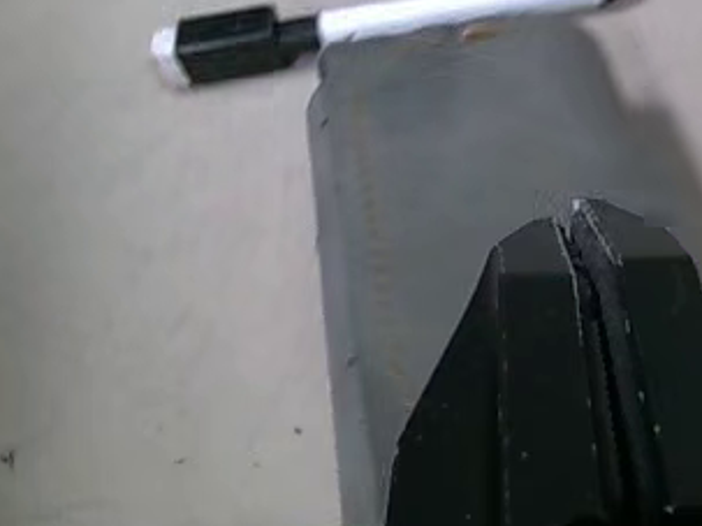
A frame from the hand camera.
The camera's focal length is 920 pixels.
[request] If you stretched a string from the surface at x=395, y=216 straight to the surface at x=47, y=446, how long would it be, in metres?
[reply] roughly 0.080 m
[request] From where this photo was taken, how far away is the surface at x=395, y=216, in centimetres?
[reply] roughly 14.7 cm
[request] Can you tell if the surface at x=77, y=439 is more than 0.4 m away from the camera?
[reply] no
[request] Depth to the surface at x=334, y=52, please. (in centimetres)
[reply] roughly 17.6 cm
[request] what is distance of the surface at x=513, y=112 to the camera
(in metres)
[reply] roughly 0.157 m
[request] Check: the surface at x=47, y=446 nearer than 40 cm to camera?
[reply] yes
